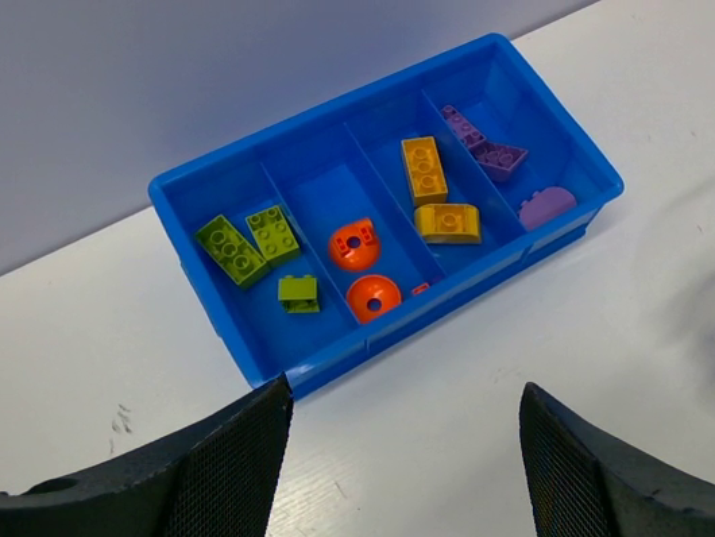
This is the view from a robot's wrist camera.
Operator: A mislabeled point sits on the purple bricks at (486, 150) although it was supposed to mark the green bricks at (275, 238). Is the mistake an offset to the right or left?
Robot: right
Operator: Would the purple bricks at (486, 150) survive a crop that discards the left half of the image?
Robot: yes
